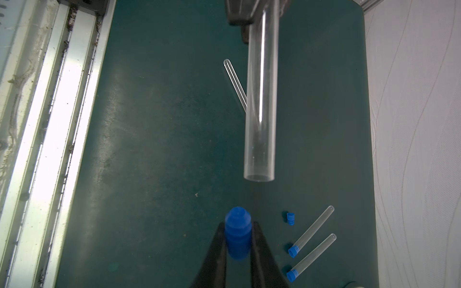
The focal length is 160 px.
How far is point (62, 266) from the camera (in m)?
0.201
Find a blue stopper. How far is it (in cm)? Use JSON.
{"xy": [238, 231], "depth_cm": 8.0}
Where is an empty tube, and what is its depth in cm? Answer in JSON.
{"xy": [234, 82], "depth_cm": 34.0}
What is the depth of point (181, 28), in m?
0.303
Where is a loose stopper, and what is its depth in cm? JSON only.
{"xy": [289, 218], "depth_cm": 35.5}
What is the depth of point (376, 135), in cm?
55.0
